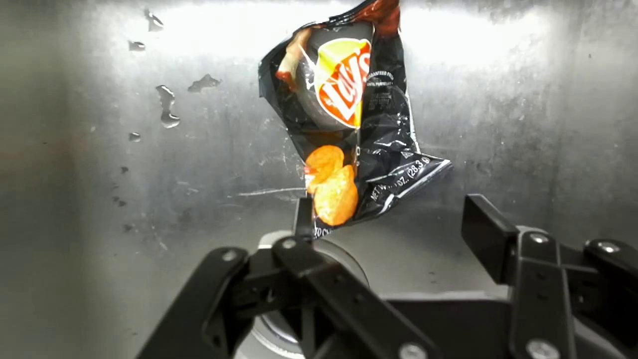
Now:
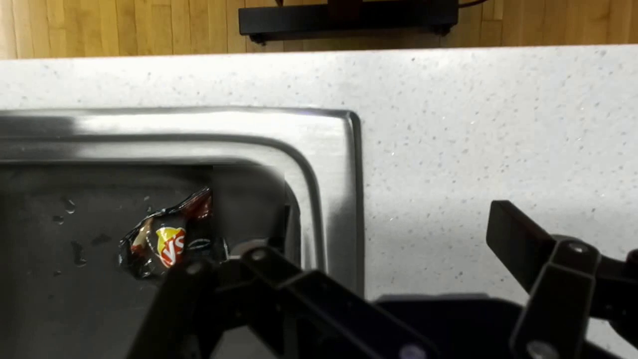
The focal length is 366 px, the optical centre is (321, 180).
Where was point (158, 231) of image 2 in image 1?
[323, 48]
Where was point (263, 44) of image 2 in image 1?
out of view
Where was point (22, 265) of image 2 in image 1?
[81, 119]
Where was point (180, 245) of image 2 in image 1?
[366, 70]
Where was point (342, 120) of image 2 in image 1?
out of view
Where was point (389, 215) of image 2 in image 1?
out of view
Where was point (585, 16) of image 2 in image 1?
out of view
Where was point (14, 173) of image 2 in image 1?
out of view
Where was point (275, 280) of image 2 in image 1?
on the gripper
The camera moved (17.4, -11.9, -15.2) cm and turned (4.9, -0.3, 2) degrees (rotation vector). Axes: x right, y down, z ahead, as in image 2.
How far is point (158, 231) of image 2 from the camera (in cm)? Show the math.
Same point in image 1: (323, 48)
Lens distortion: small
Corrected for the turn = (323, 48) rotated by (-4.9, 0.3, -2) degrees = (321, 82)
Disparity in x = 321 - 158 = 163 px
Pixels from centre = 321 - 321 = 0 px
Depth = (focal length · move right - pixels from centre · move ahead) / disparity = (366 · 17.4 - 0 · (-15.2)) / 163 = (6368.4 - 0) / 163 = 6368.4 / 163 = 39.1 cm
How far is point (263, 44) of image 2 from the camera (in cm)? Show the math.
Same point in image 1: out of view, so can't triangulate
Depth by eye ≈ 111.6 cm
